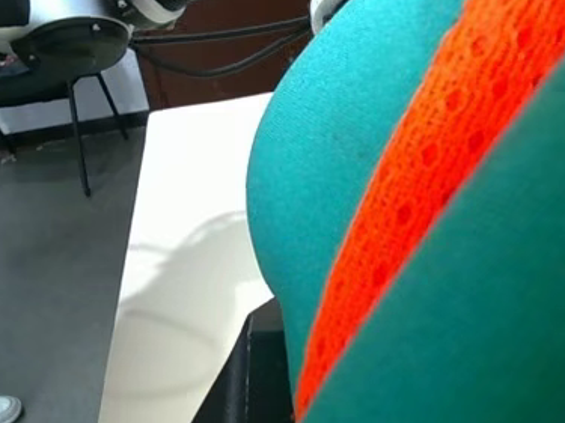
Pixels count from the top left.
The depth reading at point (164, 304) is 0.388 meters.
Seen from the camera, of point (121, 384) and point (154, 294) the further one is point (154, 294).
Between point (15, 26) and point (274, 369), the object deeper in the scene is point (15, 26).
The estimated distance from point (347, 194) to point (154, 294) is 0.353 meters.
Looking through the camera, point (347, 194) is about 0.065 meters away.
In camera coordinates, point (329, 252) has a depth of 0.066 meters.
